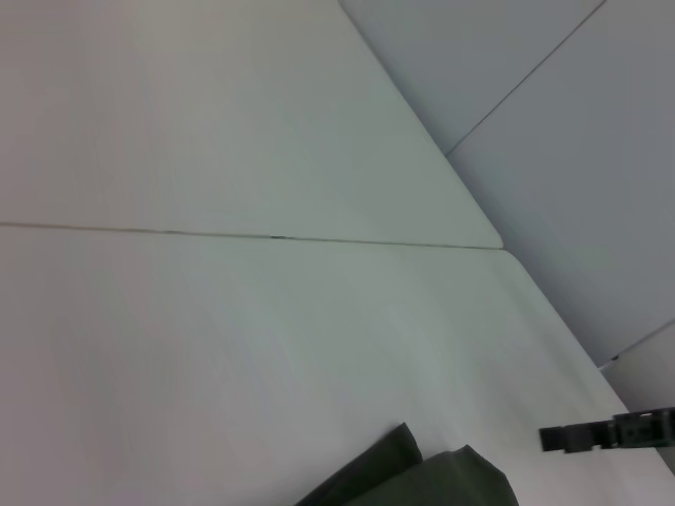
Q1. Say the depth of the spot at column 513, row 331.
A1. 737mm

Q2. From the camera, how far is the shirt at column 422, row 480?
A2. 464mm

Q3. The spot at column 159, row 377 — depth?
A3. 379mm

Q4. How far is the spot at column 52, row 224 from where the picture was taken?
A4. 403mm

